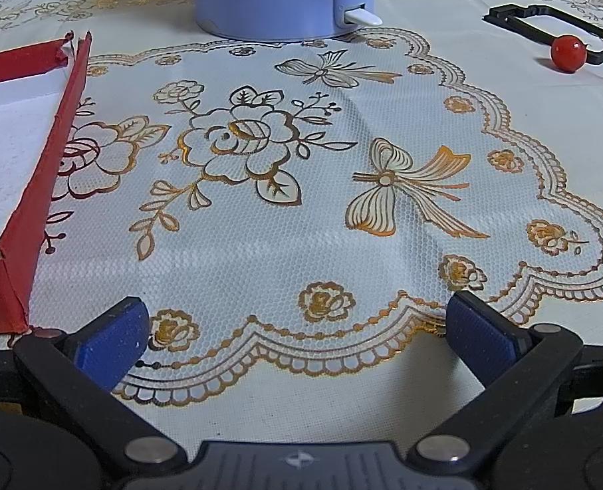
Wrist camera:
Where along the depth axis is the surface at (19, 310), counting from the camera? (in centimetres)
About 15 cm
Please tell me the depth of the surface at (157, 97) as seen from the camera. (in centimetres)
About 27 cm
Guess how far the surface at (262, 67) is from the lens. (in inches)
About 12 in
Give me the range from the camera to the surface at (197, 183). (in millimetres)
About 213 mm
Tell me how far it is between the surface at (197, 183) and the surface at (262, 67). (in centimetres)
About 12 cm
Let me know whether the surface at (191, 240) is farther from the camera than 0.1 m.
Yes
